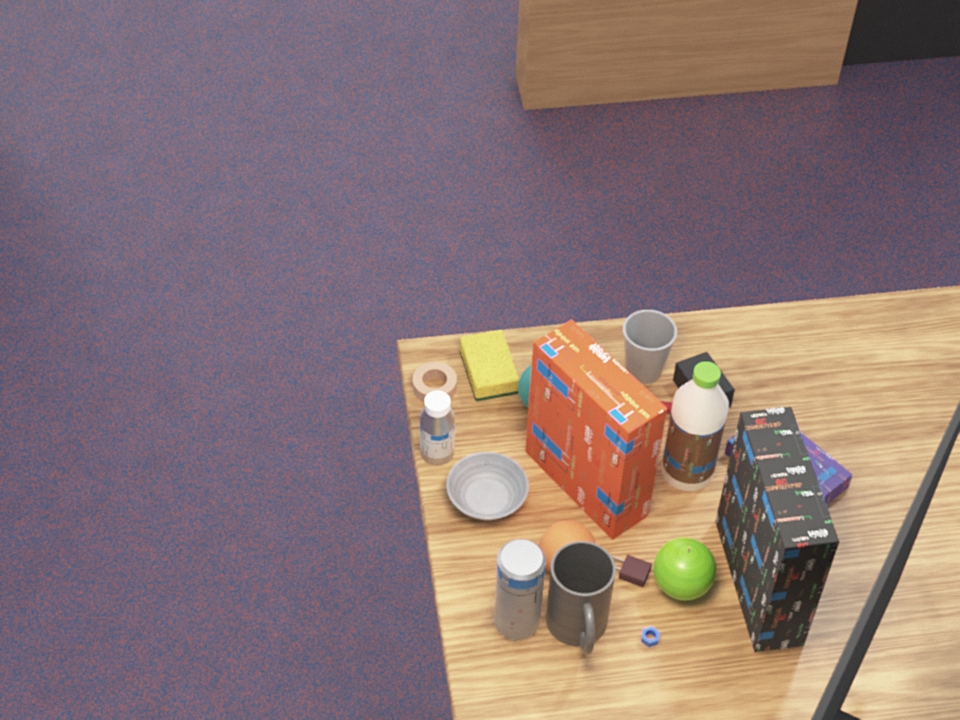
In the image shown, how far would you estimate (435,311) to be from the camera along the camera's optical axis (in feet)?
11.225

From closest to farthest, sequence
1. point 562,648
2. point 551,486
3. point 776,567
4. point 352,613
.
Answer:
point 776,567, point 562,648, point 551,486, point 352,613

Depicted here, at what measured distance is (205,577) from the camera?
2.988m

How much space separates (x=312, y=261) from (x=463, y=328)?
37.5 cm

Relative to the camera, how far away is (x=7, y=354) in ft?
10.893

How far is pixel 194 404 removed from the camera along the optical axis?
10.654 feet

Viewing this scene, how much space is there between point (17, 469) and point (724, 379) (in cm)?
162.2

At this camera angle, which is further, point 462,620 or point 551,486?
point 551,486

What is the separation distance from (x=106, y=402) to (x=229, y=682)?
69.2cm

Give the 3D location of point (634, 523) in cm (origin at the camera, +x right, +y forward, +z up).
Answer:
(18.5, 195.1, -19.6)

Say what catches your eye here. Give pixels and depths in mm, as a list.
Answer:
- nut [650,632]: 1856 mm

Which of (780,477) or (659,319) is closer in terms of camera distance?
(780,477)

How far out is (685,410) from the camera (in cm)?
189.2

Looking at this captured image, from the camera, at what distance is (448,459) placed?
6.581 feet

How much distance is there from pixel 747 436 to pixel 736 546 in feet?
0.529

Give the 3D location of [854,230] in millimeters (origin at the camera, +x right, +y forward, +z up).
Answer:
(828, 3603, 286)

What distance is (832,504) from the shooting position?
198.3 cm

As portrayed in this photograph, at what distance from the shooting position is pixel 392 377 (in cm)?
330.3
